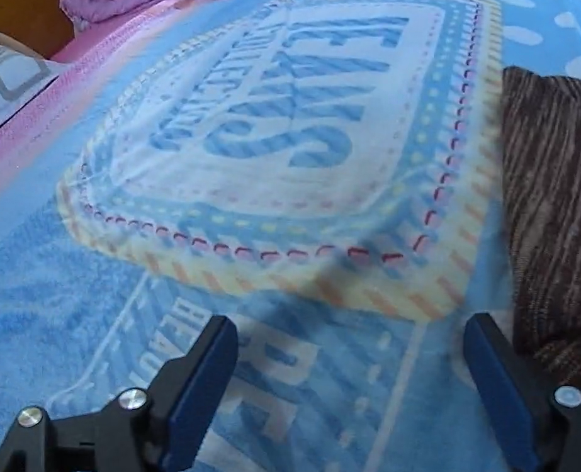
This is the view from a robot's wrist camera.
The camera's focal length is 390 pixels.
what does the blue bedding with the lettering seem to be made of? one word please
fabric

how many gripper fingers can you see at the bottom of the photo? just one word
two

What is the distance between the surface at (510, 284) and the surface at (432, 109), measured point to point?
Approximately 0.11 metres.

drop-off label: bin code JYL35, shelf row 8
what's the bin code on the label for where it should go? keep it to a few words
bin code JYL35

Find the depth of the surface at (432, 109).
Approximately 0.18 metres.

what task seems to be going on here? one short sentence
the gripper seems to be handling or tidying things on a bed.

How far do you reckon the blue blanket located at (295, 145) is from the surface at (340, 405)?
Approximately 0.13 metres.

